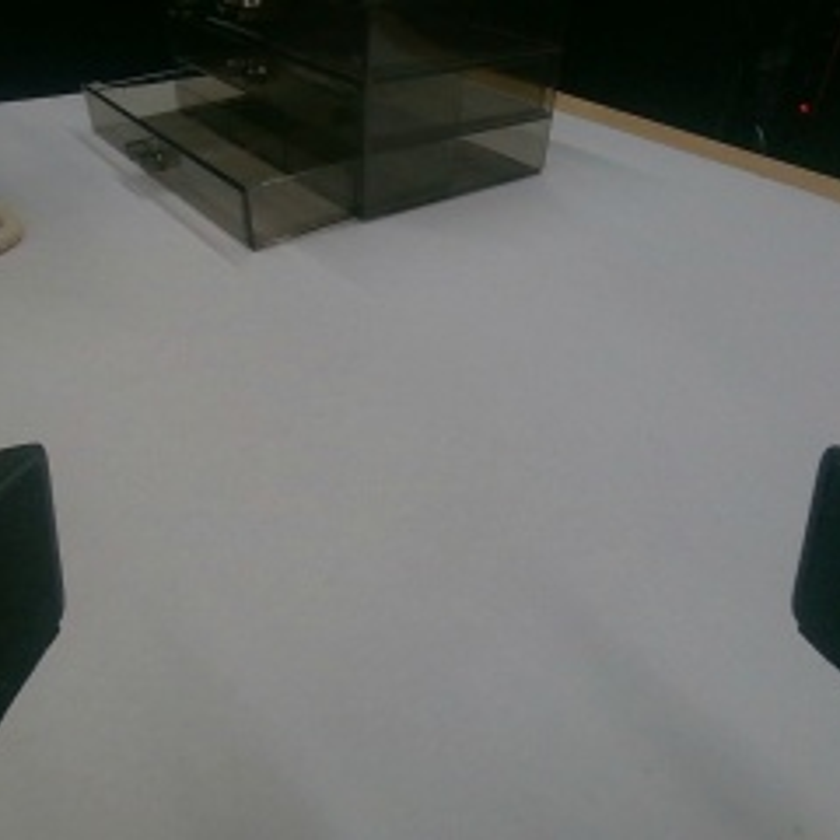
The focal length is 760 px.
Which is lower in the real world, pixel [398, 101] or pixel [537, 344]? pixel [537, 344]
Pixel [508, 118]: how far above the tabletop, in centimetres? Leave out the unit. 3.9
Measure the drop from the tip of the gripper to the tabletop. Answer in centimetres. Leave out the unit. 8.5
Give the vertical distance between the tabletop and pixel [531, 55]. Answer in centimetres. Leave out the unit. 7.0
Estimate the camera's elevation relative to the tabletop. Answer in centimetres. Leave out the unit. 15.9
